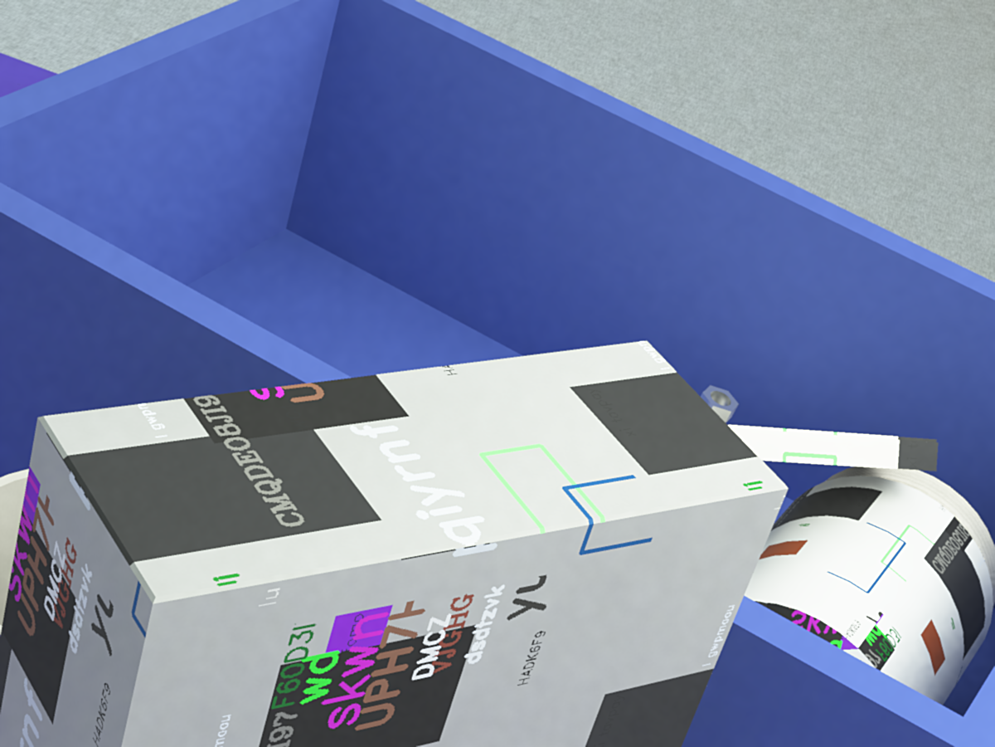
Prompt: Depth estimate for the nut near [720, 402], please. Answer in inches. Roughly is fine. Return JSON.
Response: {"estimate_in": 32}

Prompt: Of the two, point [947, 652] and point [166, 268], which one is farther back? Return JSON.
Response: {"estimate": "point [166, 268]"}

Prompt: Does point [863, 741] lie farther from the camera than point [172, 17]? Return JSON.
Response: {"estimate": false}

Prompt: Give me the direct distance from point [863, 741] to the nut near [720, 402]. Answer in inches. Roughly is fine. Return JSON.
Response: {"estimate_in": 10}

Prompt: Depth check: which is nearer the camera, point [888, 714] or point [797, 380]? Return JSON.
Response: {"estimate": "point [888, 714]"}

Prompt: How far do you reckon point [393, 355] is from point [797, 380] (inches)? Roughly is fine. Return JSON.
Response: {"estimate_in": 6}

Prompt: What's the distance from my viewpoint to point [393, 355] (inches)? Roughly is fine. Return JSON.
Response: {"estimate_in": 34}

